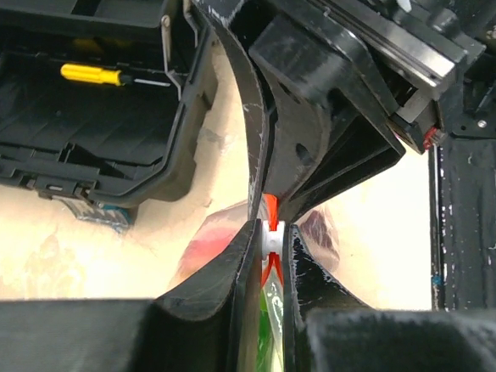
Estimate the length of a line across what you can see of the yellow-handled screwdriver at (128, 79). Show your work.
Real size: about 14.5 cm
Endpoints: (60, 70), (168, 85)
Size in the image = sqrt((168 - 60)^2 + (85 - 70)^2) = 109 px
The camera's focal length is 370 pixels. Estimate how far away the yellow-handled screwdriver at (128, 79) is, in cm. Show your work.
Depth = focal length * real size / size in the image = 370 * 14.5 / 109 = 49.2 cm
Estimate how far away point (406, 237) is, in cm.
41.1
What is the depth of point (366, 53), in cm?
7.9
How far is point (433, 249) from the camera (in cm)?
40.4
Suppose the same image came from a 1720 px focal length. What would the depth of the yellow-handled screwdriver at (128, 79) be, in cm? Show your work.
Depth = focal length * real size / size in the image = 1720 * 14.5 / 109 = 228.8 cm
